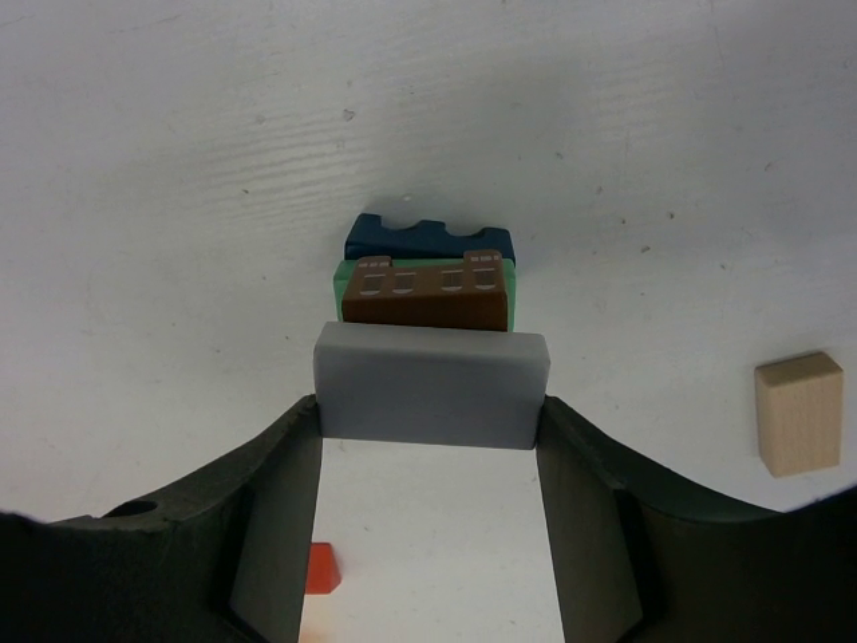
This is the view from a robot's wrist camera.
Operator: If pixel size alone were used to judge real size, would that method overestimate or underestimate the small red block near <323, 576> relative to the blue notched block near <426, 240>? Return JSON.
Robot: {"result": "underestimate"}
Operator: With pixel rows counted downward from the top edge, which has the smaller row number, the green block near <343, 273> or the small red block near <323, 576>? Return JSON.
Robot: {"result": "the green block"}
